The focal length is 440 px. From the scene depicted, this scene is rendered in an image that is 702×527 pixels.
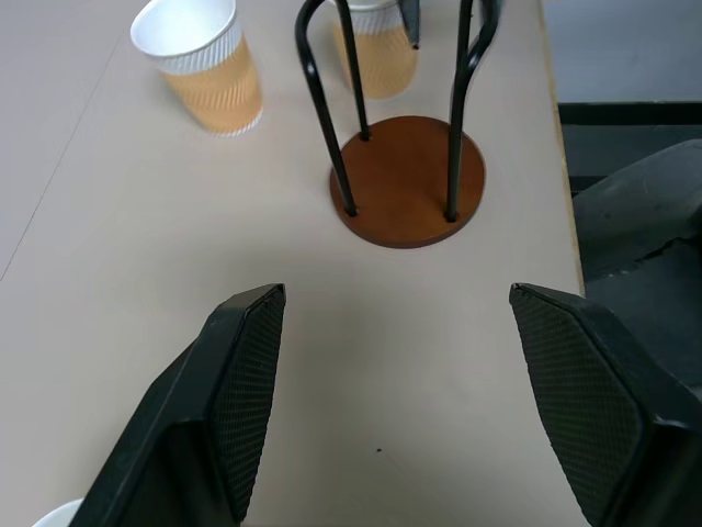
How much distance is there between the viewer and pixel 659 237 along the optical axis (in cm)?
43.1

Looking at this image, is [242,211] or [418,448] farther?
[242,211]

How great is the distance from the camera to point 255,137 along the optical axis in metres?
0.340

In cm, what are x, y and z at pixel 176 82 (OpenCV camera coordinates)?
(-12.1, -12.7, 29.7)

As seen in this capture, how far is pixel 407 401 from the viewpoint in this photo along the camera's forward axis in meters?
0.234

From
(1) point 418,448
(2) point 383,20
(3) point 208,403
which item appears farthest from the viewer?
(2) point 383,20

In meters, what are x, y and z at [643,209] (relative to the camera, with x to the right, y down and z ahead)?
(0.295, -0.057, 0.432)

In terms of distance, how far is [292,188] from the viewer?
0.314 m

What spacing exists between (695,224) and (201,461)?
0.484 metres

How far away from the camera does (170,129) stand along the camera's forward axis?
0.359 metres

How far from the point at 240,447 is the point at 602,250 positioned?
518mm

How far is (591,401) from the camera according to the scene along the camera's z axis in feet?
0.227

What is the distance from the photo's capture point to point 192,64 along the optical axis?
28.0 cm

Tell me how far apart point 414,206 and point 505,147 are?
83mm

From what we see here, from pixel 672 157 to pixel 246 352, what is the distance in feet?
1.607

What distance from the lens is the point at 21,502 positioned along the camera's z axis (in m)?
0.247

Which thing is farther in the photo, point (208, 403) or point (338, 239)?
point (338, 239)

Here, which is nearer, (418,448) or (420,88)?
(418,448)

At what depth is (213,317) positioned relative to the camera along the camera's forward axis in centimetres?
7.8

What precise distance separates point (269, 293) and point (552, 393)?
2.40 inches

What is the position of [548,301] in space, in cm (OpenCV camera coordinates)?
(3.9, 0.7, 8.5)

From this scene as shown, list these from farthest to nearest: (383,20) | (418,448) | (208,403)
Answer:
(383,20), (418,448), (208,403)

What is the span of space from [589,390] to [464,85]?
0.491ft
